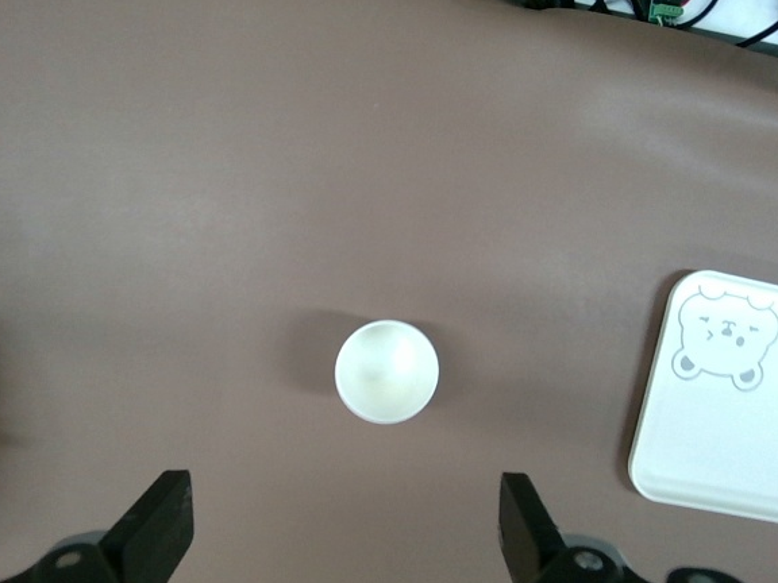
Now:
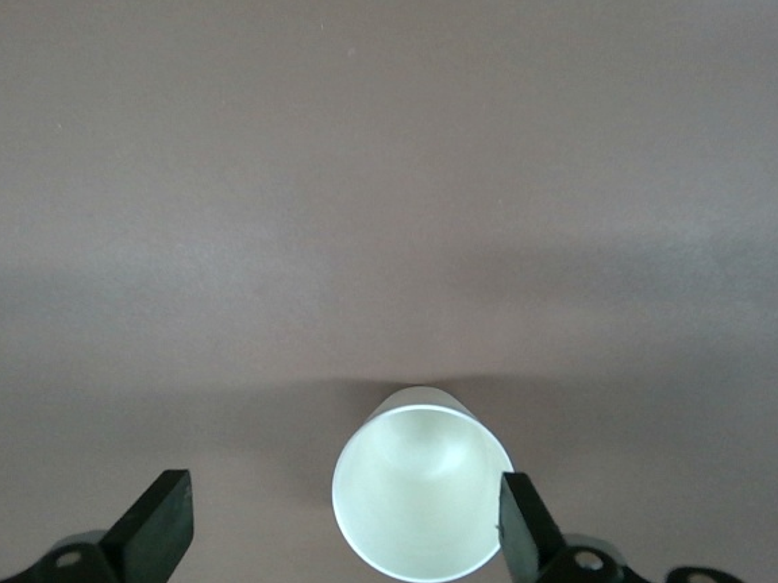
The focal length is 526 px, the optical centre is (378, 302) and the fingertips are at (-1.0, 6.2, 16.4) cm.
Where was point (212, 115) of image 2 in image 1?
[275, 126]
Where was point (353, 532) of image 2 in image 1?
[350, 394]
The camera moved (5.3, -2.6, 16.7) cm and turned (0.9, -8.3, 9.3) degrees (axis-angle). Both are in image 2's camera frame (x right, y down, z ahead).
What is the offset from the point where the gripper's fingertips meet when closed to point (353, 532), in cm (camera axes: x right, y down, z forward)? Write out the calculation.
Match in image 1: (350, 394)
Lens distortion: small
Without the rotation = (350, 394) rotated by (-0.9, 8.3, -9.3) degrees = (442, 400)
Disparity in y = 400 - 532 = -132 px
Pixels from centre = 400 - 302 = 98 px
Depth = (focal length * move down - pixels from centre * move ahead) / disparity = (526 * (-2.6) - 98 * 16.7) / (-132) = (-1367.6 - 1636.6) / (-132) = -3004.2 / (-132) = 22.8 cm
Right of the camera = (x - centre x) * depth / focal length = (353 - 378) * 22.8 / 526 = -1.1 cm
Down from the camera = (y - centre y) * depth / focal length = (532 - 302) * 22.8 / 526 = 10.0 cm
Offset = (right, down, depth) - fingertips = (-1.1, 10.0, 22.8) - (-1.0, 6.2, 16.4) = (-0.1, 3.8, 6.4) cm
Would the fingertips close on that exact spot? no
